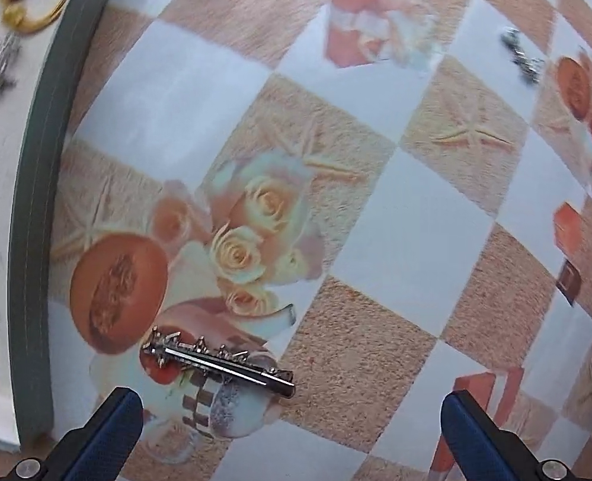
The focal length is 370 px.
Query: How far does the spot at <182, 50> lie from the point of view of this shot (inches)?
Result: 5.6
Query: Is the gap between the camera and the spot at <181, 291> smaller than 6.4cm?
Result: No
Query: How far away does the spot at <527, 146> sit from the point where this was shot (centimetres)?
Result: 17.2
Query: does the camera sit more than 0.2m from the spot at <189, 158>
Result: No
